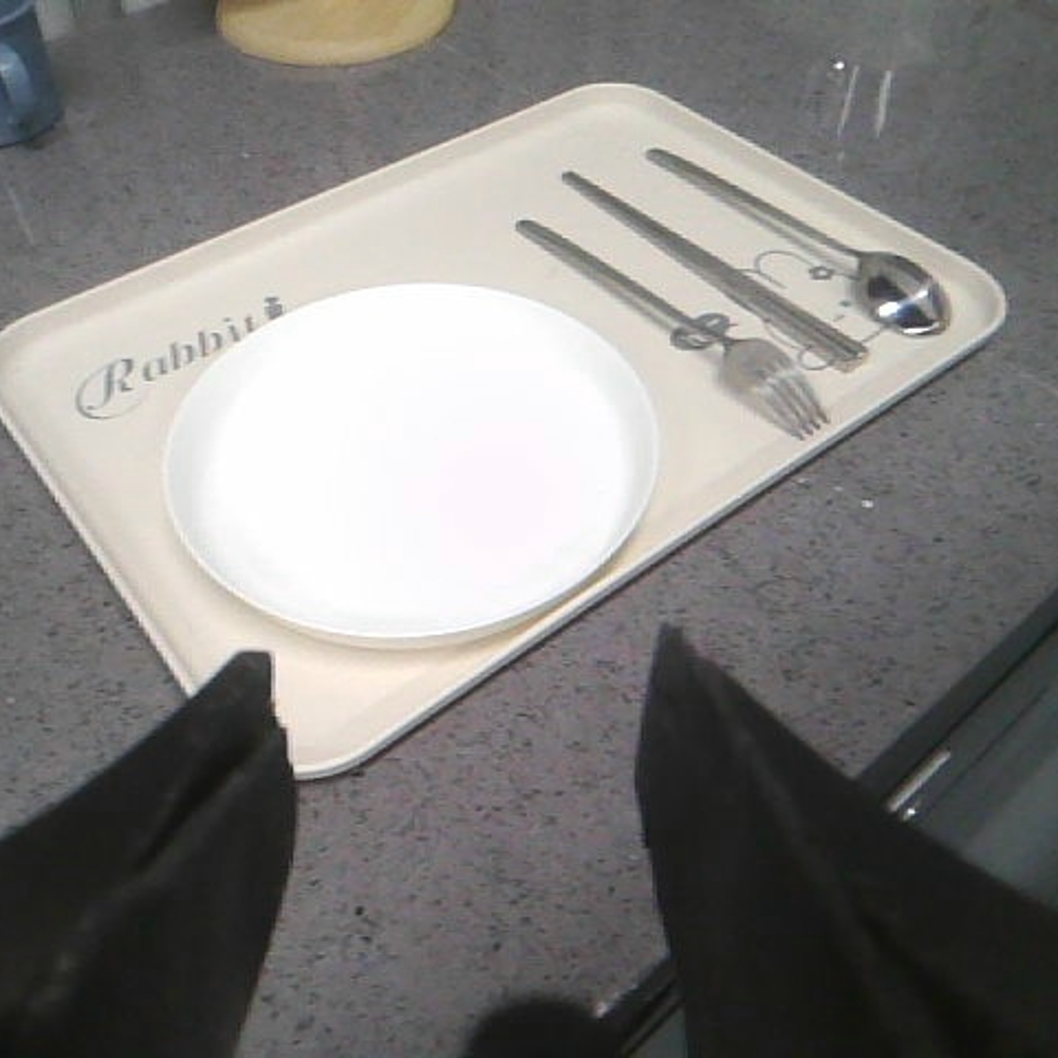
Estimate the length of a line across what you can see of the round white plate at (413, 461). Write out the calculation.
True size ≈ 18.0 cm
Opposite edges: (166, 465), (655, 465)
Size in pixels = 655 − 166 = 489 px
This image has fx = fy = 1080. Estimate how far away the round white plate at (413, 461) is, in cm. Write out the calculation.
Depth = focal length × true size / size in pixels = 1080 × 18.0 / 489 = 39.8 cm
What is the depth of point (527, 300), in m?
0.456
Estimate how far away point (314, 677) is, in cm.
35.5
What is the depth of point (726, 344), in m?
0.455
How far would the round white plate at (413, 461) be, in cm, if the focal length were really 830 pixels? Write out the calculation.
Depth = focal length × true size / size in pixels = 830 × 18.0 / 489 = 30.6 cm
